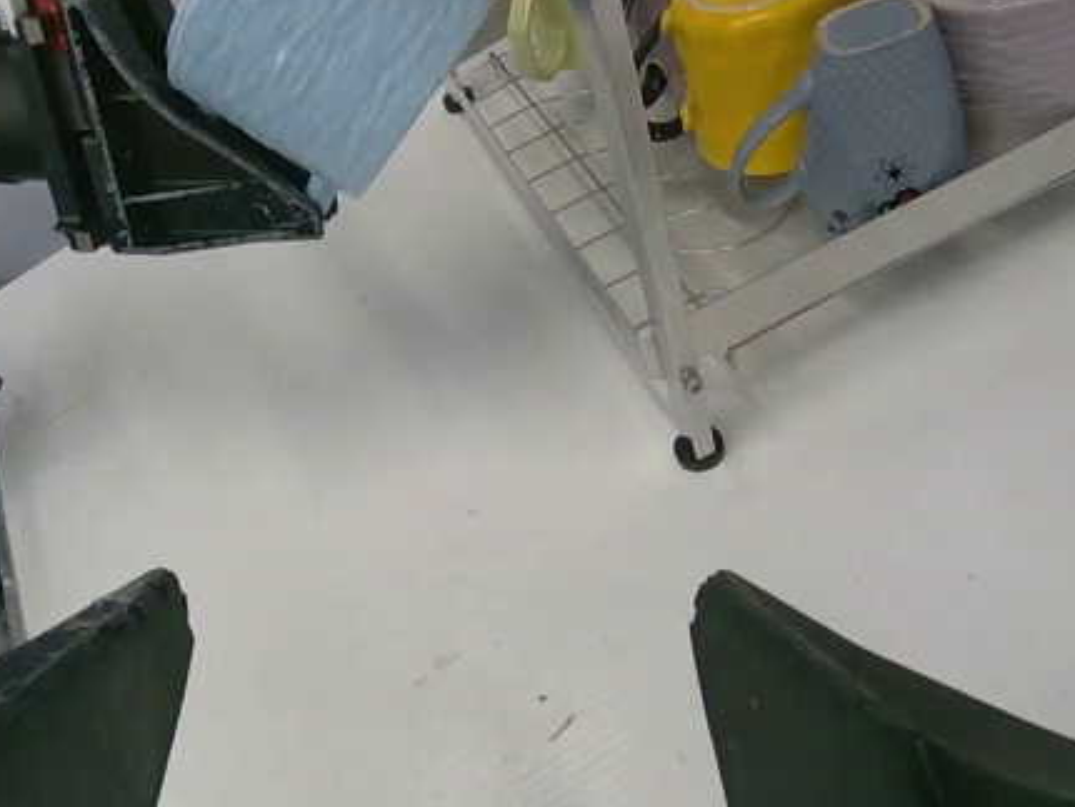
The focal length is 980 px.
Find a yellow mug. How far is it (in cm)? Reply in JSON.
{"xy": [751, 6], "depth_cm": 43.5}
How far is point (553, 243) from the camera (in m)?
0.588
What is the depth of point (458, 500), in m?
0.505
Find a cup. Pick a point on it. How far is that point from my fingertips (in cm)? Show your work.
Where the fingertips would meet: pixel (442, 591), depth ≈ 14.9 cm
Cup: pixel (878, 93), depth ≈ 39.1 cm
Ahead = object depth - fingertip depth = 39.1 - 14.9 = 24.2 cm
Right of the fingertips ≈ 17.4 cm
Down from the fingertips ≈ -17.3 cm
Total distance = √(ahead² + right² + down²) = √(24.2² + 17.4² + (-17.3)²) = 34.5 cm
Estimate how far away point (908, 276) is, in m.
0.483
